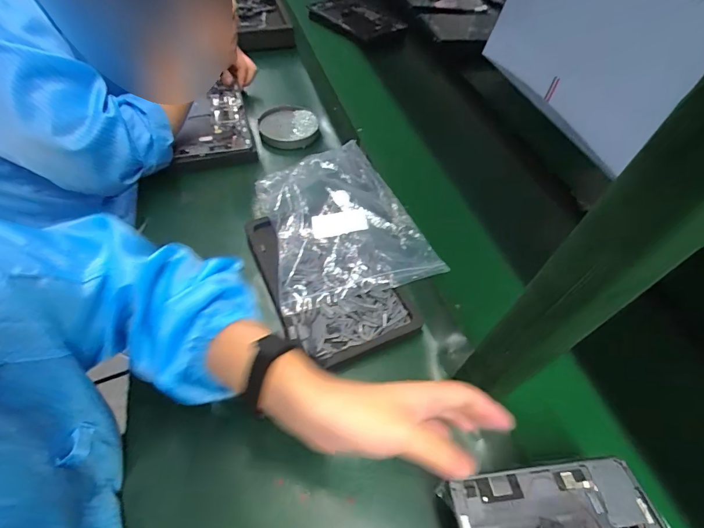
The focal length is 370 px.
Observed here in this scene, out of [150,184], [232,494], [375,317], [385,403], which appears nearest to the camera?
[385,403]

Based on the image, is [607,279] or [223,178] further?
[223,178]

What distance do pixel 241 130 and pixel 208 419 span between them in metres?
0.473

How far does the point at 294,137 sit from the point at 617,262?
0.568 metres

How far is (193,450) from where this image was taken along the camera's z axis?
0.378 m

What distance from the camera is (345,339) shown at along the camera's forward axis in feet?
1.451

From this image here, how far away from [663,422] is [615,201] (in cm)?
49.0

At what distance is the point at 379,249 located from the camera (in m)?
0.507

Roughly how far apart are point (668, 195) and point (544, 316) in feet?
0.375

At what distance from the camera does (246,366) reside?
289 millimetres

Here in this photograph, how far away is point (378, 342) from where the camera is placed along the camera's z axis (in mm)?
437

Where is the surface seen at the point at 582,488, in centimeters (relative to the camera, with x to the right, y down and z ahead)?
(20.0, 19.5, 32.4)

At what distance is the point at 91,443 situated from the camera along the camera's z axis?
30.6cm

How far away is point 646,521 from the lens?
0.307 meters

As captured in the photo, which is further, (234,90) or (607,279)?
(234,90)

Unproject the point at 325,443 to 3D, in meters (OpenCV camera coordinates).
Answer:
(-0.018, 0.126, 0.261)

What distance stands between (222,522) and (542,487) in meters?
0.292

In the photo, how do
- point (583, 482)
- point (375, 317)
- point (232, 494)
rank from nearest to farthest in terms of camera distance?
point (583, 482) < point (232, 494) < point (375, 317)

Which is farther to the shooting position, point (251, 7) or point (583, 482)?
point (251, 7)

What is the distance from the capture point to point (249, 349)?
0.284 metres

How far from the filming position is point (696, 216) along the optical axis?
0.577ft

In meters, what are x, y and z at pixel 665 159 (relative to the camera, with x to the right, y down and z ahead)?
(0.153, -0.051, 0.182)

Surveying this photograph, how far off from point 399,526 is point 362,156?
524mm
